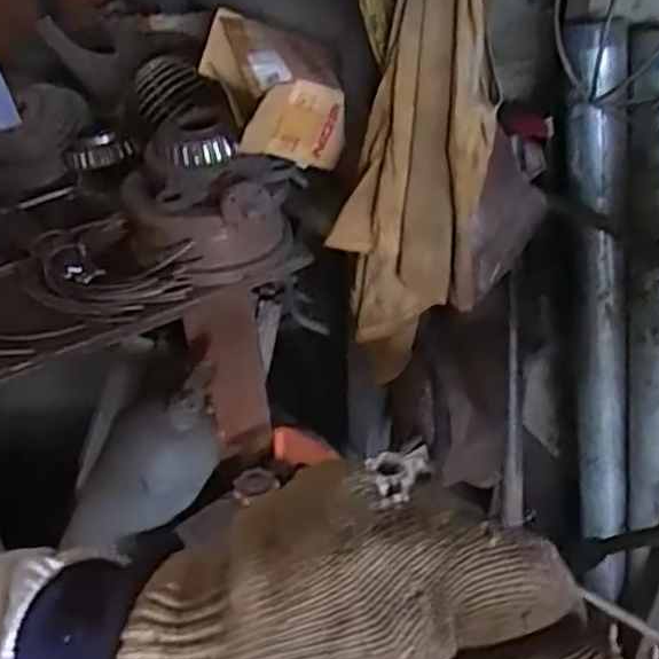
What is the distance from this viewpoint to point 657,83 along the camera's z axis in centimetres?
96.3

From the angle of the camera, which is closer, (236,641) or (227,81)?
(236,641)

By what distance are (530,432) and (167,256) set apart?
0.83m

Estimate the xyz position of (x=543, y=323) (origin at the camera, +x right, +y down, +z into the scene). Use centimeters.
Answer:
(36.9, -1.0, 131.4)

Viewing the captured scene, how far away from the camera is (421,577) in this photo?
0.640 ft

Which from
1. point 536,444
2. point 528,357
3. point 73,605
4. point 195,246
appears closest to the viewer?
point 73,605

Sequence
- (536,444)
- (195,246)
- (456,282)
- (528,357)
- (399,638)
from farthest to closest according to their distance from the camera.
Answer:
(536,444) > (528,357) > (195,246) > (456,282) > (399,638)

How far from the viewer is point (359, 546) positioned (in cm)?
20.2

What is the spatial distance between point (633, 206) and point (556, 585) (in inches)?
37.14

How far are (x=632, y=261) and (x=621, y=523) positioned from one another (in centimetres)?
42.9

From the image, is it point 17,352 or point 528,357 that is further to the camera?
point 528,357

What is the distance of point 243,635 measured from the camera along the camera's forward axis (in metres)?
0.21

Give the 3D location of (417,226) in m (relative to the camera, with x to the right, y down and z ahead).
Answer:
(0.097, -0.113, 0.840)

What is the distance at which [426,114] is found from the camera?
2.558 ft

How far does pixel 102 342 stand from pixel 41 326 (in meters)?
0.08

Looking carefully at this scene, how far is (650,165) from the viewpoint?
100.0cm

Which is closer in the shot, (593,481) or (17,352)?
(17,352)

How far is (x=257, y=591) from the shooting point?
0.700 feet

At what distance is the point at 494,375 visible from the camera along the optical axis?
3.606ft

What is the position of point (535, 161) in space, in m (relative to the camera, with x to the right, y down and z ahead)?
(0.307, -0.250, 1.129)

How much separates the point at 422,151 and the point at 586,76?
360 millimetres

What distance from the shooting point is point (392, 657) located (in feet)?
0.64

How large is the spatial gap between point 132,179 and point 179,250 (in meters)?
0.11
